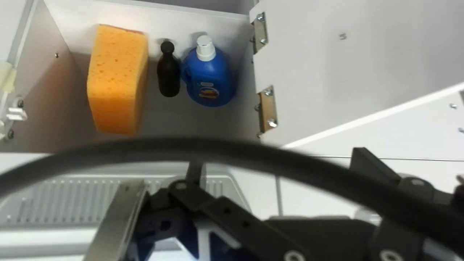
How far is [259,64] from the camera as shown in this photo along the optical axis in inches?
10.92

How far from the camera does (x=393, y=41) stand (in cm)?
16.9

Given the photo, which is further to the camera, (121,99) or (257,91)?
(121,99)

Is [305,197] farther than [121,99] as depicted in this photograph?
No

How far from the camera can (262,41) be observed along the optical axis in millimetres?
278

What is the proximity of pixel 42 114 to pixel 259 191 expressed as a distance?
0.821ft

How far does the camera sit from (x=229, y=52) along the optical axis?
0.367 metres

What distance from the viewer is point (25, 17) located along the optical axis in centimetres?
26.3

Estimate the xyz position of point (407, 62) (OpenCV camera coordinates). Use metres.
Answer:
(0.105, -0.041, 0.159)

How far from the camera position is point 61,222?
0.189 metres

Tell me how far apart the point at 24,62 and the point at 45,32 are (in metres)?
0.058

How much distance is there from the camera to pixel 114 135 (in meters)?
0.396

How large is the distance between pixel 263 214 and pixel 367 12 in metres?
0.171

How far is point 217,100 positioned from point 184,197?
1.015ft

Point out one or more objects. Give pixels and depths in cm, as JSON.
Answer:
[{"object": "blue bottle", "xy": [210, 78], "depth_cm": 36.2}, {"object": "small dark bottle", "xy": [168, 72], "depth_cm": 37.3}, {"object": "cupboard", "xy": [163, 123], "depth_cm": 42.2}]

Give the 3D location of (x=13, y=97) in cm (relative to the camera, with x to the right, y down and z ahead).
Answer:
(-19.6, -3.0, 23.9)

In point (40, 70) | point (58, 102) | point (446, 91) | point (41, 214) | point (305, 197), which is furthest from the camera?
point (58, 102)

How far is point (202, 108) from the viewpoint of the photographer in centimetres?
43.6
